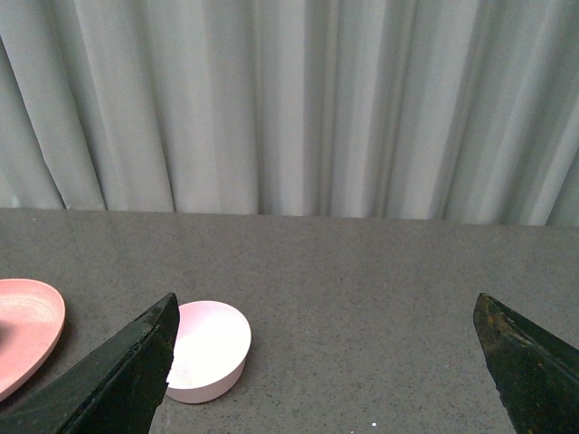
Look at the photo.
[request] Am I supposed to move up or down in my camera frame to point at the bowl near (x=213, y=349)?
[reply] down
[request] State the lateral offset of the bowl near (x=213, y=349) with respect to the gripper tips. Report lengths in centimetres.
[reply] left 10.4 centimetres
[request] Give the along-axis distance from the fingertip plane to the bowl near (x=213, y=349). Report lengths in centimetres.
[reply] approximately 22.9 centimetres
